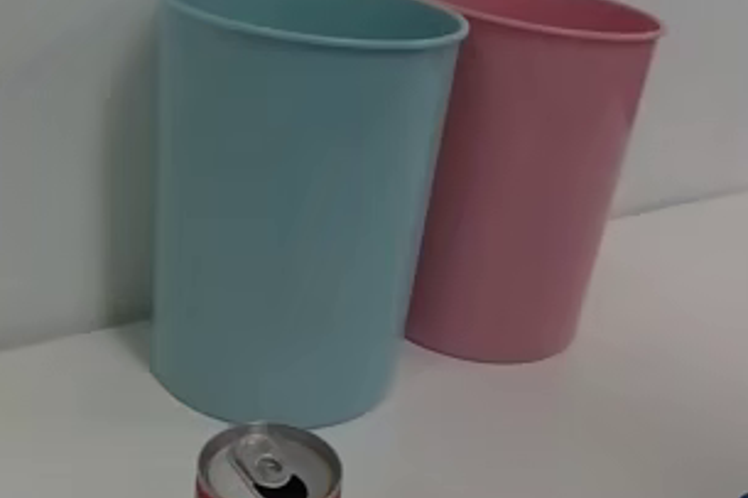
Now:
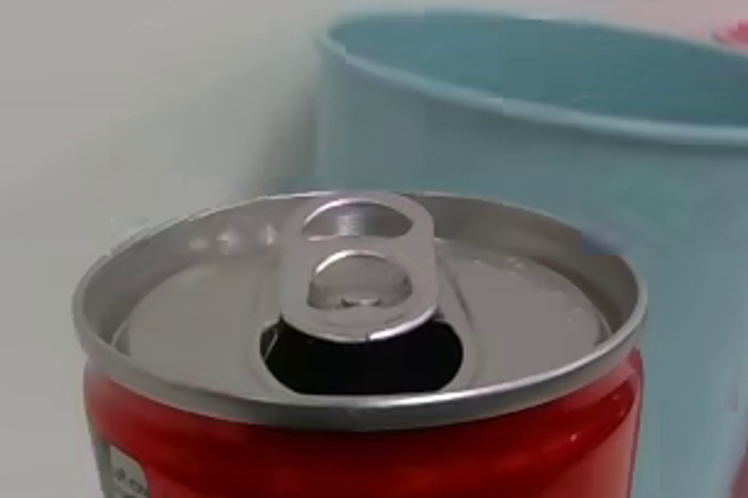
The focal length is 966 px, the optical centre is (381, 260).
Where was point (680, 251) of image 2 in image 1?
[367, 108]
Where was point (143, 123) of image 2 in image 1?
[40, 48]
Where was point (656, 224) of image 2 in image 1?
[352, 94]
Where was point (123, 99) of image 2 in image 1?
[27, 32]
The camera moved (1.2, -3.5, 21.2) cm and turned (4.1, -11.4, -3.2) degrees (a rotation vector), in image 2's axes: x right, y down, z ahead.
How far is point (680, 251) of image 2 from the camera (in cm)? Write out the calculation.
In image 1: (367, 108)
Lens distortion: small
Corrected for the turn = (367, 108) rotated by (-4.1, 11.4, 3.2) degrees = (567, 181)
Parallax in x = 567 - 680 = -113 px
Pixels from centre = 567 - 381 = 186 px
Depth = (focal length * move right - pixels from centre * move ahead) / parallax = (966 * 1.2 - 186 * 21.2) / (-113) = (1159.2 - 3943.2) / (-113) = -2784 / (-113) = 24.6 cm
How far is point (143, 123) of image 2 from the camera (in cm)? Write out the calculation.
In image 1: (40, 48)
Lens distortion: small
Corrected for the turn = (40, 48) rotated by (-4.1, 11.4, 3.2) degrees = (257, 115)
Parallax in x = 257 - 143 = 114 px
Pixels from centre = 257 - 381 = -124 px
Depth = (focal length * move right - pixels from centre * move ahead) / parallax = (966 * 1.2 - (-124) * 21.2) / 114 = (1159.2 - (-2628.8)) / 114 = 3788 / 114 = 33.2 cm
